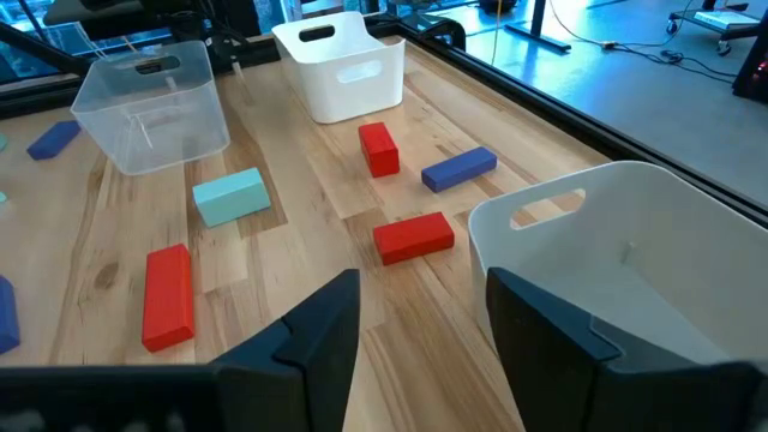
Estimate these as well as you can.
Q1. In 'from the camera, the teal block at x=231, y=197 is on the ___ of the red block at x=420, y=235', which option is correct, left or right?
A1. Left.

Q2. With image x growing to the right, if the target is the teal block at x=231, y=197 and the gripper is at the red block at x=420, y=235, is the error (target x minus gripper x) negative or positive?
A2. Negative.

